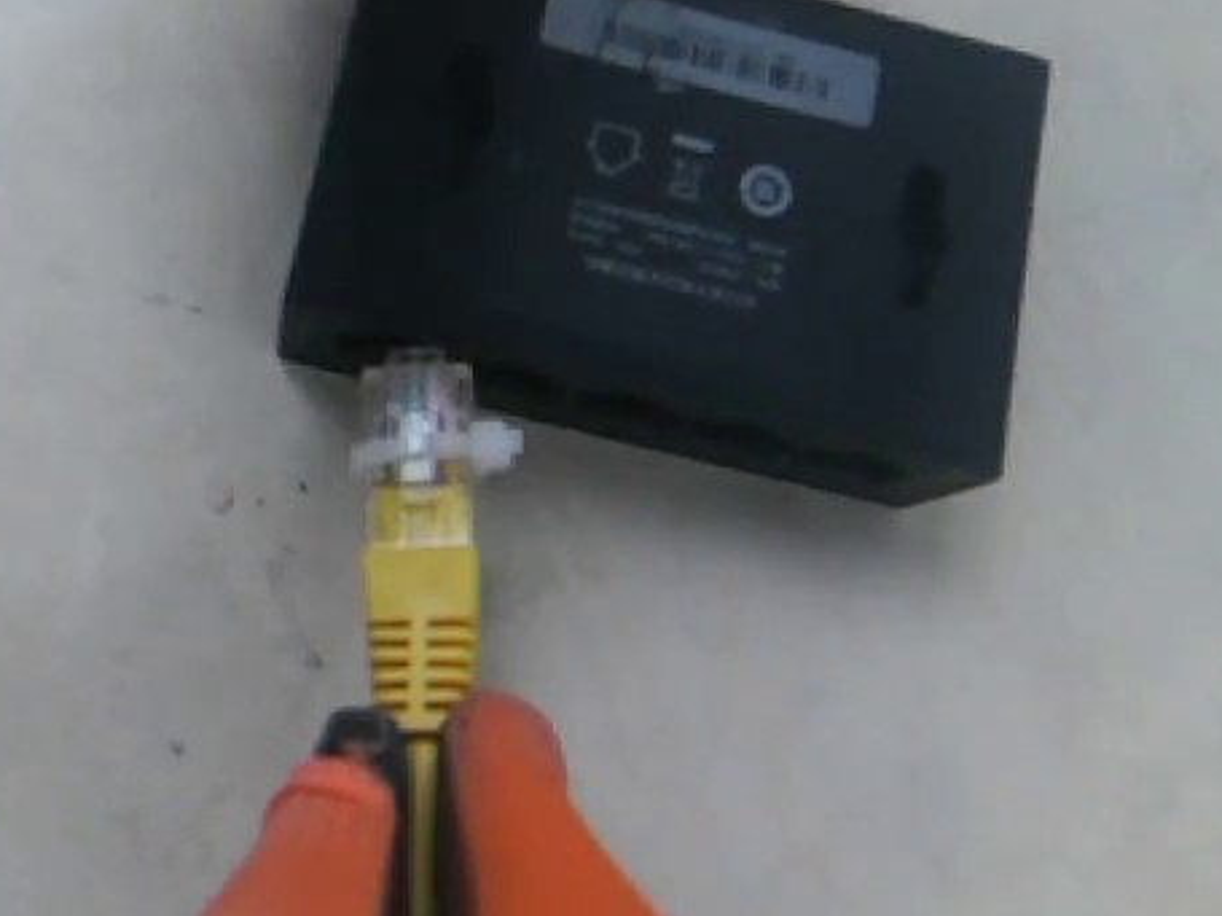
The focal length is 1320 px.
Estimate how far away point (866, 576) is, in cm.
16.6
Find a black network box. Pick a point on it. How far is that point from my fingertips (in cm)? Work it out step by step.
Where the fingertips would meet: pixel (427, 802), depth: about 12.0 cm
Black network box: pixel (667, 184), depth: about 14.7 cm
Forward = object depth - fingertip depth = 14.7 - 12.0 = 2.7 cm
Right of the fingertips: about 2.6 cm
Down from the fingertips: about -6.2 cm
Distance = sqrt(forward^2 + right^2 + down^2) = sqrt(2.7^2 + 2.6^2 + (-6.2)^2) = 7.2 cm
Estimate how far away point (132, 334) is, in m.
0.159
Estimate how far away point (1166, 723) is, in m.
0.168
